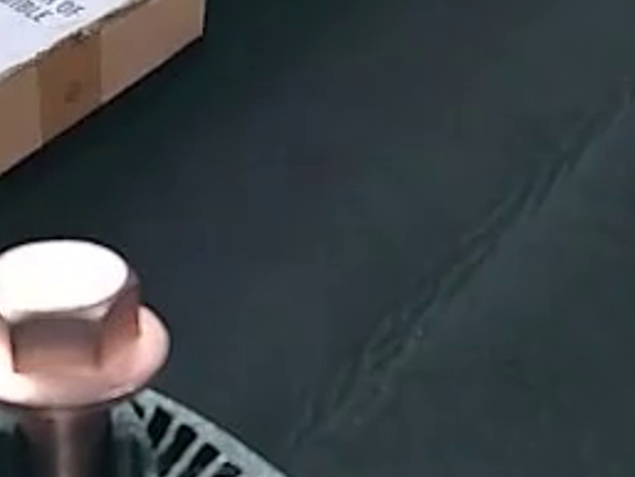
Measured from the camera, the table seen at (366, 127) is 55.0 cm away.
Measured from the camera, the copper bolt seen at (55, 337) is 10.9 cm away.
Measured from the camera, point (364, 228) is 49.6 cm away.
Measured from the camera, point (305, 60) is 58.5 cm away.
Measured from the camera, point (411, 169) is 53.2 cm away.
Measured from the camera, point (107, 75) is 50.8 cm away.
